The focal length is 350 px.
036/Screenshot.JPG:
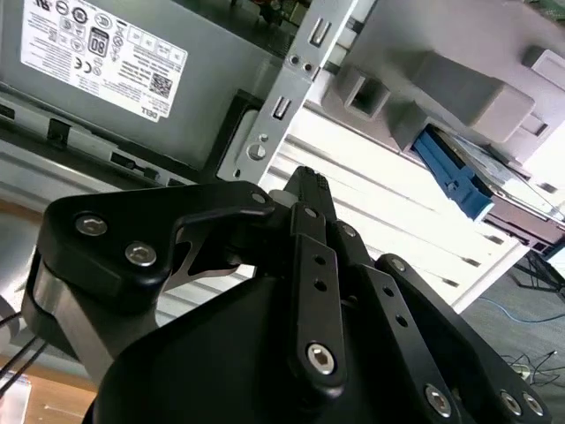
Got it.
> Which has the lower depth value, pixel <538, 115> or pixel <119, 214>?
pixel <119, 214>
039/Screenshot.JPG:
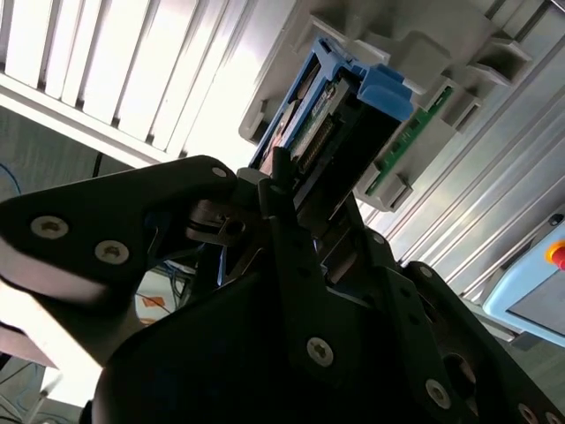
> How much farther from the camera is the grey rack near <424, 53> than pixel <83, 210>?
13.2 cm
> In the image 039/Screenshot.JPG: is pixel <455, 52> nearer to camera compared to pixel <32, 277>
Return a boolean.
false
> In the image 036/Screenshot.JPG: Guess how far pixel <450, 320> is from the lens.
9.8 cm
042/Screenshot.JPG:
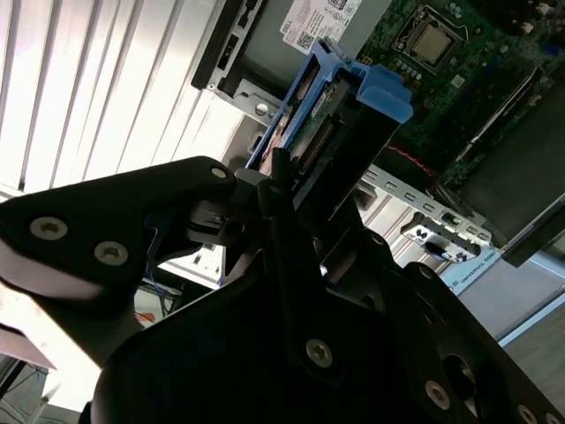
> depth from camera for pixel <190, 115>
45.2 cm
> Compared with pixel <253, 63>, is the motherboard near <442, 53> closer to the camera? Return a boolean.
false
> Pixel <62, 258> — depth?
6.4 cm
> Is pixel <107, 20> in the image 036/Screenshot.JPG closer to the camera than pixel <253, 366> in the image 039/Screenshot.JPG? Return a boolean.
false
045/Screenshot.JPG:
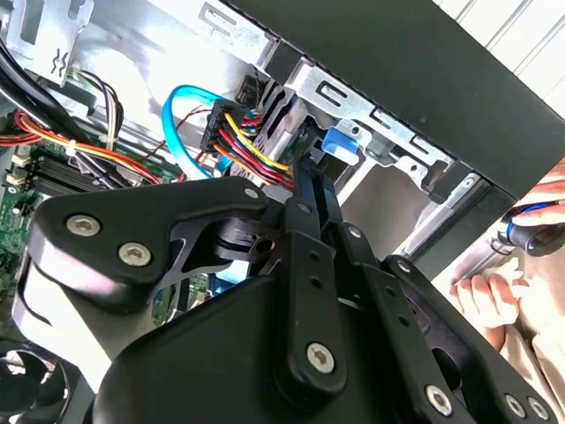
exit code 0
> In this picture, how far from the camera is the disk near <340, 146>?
15.0 cm
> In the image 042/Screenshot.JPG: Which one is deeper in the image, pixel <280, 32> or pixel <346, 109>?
pixel <280, 32>
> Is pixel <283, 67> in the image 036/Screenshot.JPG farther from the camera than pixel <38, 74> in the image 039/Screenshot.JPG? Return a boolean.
false
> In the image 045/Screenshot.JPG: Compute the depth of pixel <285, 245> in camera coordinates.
9.7 cm
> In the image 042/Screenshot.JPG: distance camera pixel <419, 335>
8.3 cm
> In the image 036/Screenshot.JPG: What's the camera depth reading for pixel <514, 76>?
31.3 cm
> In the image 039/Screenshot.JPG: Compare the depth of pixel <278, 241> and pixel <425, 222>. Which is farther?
pixel <425, 222>
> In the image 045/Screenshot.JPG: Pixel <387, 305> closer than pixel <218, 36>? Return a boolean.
true
